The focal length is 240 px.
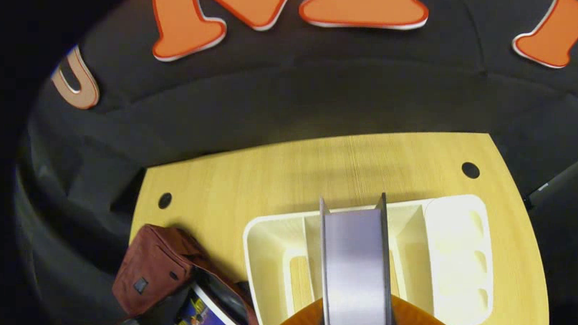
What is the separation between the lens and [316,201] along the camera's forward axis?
1.639 feet

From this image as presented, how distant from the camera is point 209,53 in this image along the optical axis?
296 millimetres

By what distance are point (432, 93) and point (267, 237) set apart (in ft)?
1.364

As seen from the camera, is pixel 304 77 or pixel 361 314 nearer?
pixel 361 314

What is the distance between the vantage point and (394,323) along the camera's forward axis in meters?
0.075

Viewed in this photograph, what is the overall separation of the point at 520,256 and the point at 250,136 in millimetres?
752

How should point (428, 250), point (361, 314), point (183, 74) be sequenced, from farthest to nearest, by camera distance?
point (183, 74) > point (428, 250) > point (361, 314)

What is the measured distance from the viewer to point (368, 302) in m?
0.085

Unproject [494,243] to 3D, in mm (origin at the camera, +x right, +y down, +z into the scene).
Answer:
(459, 191, 332)

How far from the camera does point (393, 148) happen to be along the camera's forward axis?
54.2 cm

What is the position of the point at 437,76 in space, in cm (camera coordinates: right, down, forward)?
(23.7, -18.5, 31.2)

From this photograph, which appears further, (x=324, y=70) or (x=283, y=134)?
(x=283, y=134)

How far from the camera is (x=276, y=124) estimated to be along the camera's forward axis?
1.650 ft

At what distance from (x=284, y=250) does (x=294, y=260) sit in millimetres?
34

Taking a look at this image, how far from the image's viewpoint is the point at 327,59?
31.7 centimetres

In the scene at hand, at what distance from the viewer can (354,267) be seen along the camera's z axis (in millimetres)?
97

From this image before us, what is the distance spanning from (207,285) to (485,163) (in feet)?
2.536

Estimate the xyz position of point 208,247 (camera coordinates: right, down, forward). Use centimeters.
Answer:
(-20.5, 21.5, 49.8)

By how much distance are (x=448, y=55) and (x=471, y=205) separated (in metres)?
0.273

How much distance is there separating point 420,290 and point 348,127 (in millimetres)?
414

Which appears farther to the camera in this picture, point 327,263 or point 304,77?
point 304,77

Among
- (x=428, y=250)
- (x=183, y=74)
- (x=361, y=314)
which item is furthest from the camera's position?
(x=183, y=74)

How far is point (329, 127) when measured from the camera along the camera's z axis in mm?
518
